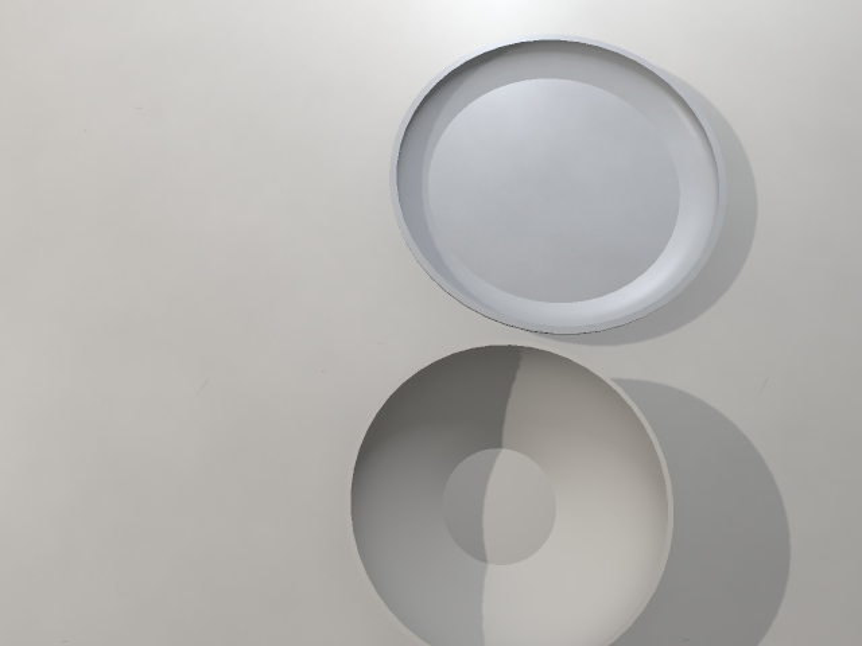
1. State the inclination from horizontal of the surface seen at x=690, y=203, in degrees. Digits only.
20
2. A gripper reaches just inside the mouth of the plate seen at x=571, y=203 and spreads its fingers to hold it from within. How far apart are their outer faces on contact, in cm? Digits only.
17.1
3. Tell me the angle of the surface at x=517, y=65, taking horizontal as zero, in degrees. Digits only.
25
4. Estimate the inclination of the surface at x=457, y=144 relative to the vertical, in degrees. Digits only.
90
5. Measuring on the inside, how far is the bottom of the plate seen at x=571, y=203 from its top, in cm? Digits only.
1.3
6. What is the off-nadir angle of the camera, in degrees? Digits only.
18
